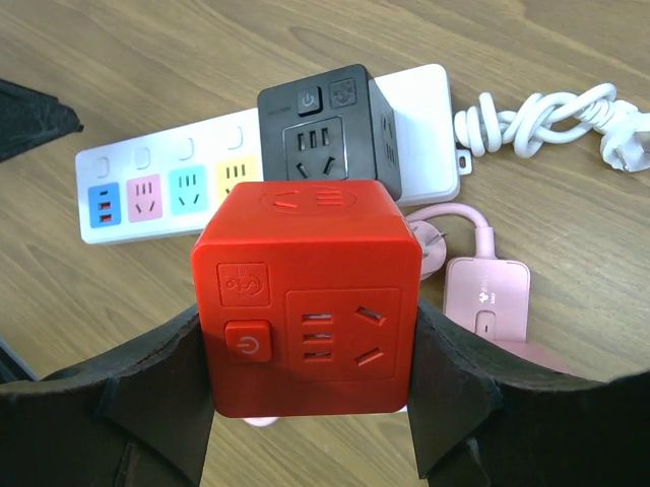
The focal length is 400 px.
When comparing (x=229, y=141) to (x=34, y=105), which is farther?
(x=229, y=141)

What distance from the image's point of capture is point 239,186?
146 mm

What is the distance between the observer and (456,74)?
255mm

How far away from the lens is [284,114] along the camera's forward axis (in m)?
0.199

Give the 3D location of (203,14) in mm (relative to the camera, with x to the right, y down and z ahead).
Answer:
(-101, -189, 324)

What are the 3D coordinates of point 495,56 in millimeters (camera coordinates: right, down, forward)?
(104, -118, 247)

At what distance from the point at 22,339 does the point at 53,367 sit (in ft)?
0.169

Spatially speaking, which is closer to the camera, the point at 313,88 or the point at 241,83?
the point at 313,88

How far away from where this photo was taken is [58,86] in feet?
1.269

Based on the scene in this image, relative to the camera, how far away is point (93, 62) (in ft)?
1.211

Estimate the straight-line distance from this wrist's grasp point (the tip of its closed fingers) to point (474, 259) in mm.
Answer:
117

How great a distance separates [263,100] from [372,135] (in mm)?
62

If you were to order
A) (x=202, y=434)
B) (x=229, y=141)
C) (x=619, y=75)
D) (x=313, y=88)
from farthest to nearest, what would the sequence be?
(x=229, y=141), (x=619, y=75), (x=313, y=88), (x=202, y=434)

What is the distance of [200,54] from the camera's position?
12.82 inches

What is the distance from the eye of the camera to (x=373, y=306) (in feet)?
0.351

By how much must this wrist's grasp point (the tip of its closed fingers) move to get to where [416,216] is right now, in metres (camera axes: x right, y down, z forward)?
(0.064, -0.039, 0.113)

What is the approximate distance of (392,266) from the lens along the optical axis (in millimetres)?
103

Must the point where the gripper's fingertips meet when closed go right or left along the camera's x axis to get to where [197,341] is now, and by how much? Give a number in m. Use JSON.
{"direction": "left", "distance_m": 0.031}

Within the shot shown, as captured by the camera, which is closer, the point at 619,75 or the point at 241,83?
the point at 619,75

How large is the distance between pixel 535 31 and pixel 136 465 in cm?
28.6

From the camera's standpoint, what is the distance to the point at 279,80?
0.984 ft

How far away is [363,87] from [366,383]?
13.1 centimetres

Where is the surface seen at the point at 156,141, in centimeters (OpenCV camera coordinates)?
(-12.9, -8.0, 30.3)

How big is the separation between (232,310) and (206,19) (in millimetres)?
305

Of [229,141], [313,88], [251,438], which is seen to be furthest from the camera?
[251,438]

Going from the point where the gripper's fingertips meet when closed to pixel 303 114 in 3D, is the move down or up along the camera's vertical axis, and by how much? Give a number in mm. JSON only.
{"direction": "up", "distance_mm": 83}

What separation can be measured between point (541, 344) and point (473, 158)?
120 mm
